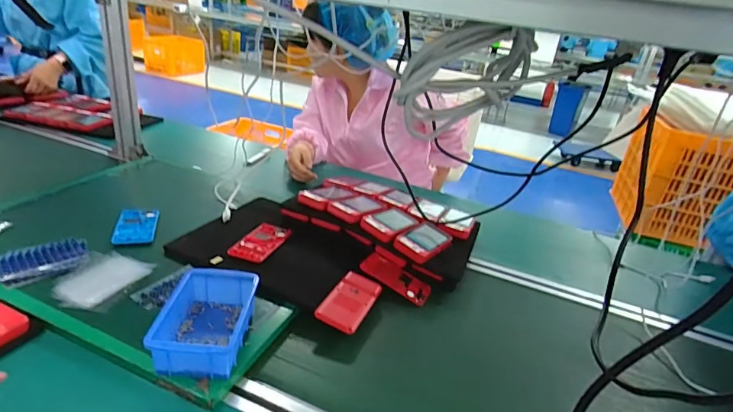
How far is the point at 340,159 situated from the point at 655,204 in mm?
1515

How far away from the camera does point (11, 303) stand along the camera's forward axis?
573 mm

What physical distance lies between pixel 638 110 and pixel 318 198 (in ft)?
7.31

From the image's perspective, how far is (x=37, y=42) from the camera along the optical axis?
155.9 cm

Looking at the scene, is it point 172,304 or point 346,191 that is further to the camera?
point 346,191

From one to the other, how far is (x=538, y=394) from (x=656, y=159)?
165.2cm

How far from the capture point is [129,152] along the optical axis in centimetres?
108.5

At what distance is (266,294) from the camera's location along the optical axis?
2.119 feet

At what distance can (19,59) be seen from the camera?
5.512 ft

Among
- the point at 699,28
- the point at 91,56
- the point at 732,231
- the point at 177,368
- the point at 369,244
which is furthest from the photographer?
the point at 91,56

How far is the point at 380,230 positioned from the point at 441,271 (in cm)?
13.6

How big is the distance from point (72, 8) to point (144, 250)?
127.0 centimetres

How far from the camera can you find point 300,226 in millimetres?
835

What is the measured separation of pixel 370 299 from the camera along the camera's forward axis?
0.66m

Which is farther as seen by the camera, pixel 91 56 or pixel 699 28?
pixel 91 56

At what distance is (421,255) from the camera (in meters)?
0.73

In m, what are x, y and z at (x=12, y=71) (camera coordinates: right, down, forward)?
(-1.389, -0.529, 1.703)

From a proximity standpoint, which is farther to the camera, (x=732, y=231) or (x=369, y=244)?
(x=732, y=231)

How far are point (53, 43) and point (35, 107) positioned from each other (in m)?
0.34

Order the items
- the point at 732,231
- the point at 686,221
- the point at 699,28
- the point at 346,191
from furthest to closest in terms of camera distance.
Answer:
1. the point at 686,221
2. the point at 732,231
3. the point at 346,191
4. the point at 699,28

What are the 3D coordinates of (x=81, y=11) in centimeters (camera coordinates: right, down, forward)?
(-99.3, -67.9, 151.0)

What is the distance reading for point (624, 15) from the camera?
0.899ft

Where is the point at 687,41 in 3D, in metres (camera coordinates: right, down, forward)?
(0.196, -0.100, 0.265)
